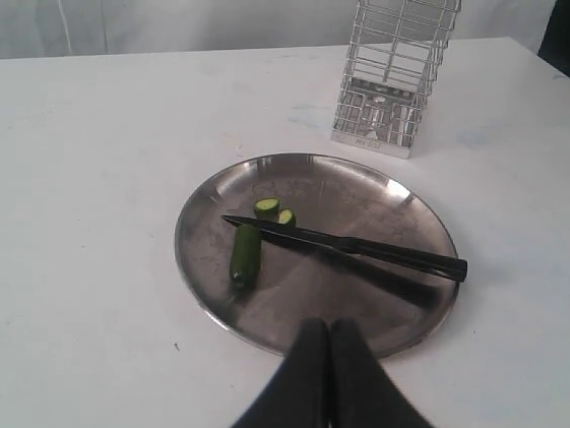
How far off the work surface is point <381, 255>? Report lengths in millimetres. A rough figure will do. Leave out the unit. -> 22
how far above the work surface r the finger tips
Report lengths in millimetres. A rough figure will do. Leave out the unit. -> 228
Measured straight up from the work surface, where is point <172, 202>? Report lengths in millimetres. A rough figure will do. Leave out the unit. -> 0
